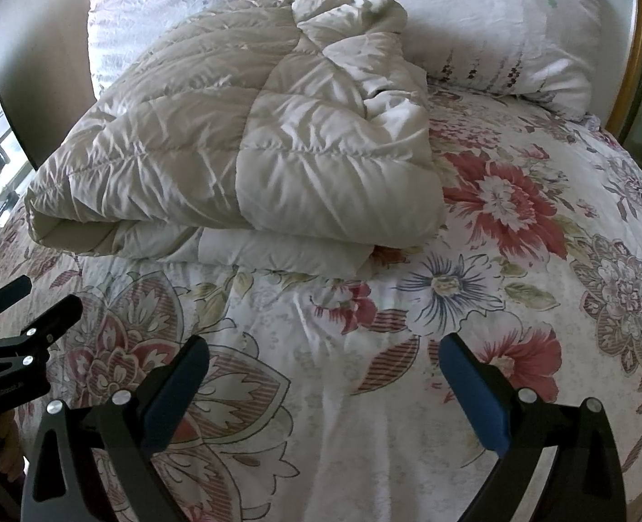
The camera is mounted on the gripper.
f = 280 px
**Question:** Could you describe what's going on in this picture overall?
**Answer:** A bed is covered with a pale sheet printed with red, grey and blue-grey flowers, and a puffy cream quilt rests near the pillows. Black gripper jaws reach in from the bottom and left edges of the view.

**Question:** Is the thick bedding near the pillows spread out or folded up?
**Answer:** It is folded up into a puffy pile.

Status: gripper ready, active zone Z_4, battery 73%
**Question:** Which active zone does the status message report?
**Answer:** The active zone is Z_4.

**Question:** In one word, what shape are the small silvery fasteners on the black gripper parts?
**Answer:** Round

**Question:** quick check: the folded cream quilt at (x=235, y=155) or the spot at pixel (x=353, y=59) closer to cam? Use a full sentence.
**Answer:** When the folded cream quilt at (x=235, y=155) and the spot at pixel (x=353, y=59) are compared by distance to the camera, the closer is the folded cream quilt at (x=235, y=155).

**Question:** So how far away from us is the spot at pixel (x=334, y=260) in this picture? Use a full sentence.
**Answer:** The camera depth at the spot at pixel (x=334, y=260) is 5.1 inches.

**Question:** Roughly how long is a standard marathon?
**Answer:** About 42 kilometres

